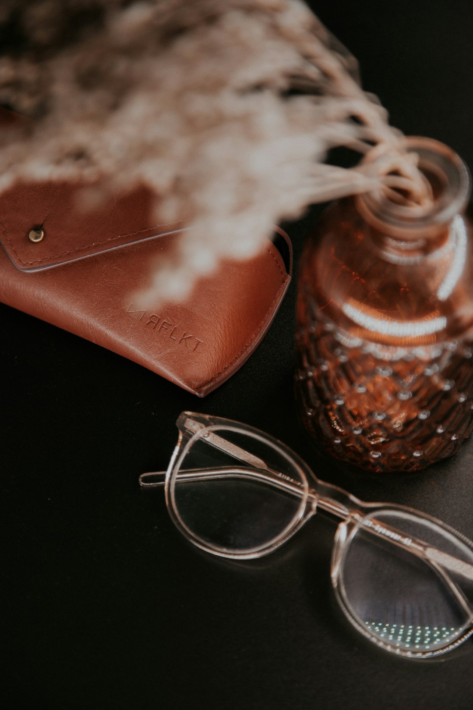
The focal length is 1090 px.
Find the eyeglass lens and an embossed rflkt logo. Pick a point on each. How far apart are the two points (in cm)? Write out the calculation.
Eyeglass lens: at (235, 491), depth ≈ 39.3 cm
Embossed rflkt logo: at (167, 328), depth ≈ 39.4 cm
Gap across the image ≈ 6.4 cm
Depth gap = 39.4 - 39.3 = 0.1 cm
Total distance = √(gap across the image² + depth gap²) = √(6.4² + 0.1²) = 6.4 cm
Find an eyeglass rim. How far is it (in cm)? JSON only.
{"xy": [255, 434], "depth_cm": 38.9}
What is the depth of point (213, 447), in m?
0.396
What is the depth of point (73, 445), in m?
0.403
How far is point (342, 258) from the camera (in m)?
0.322
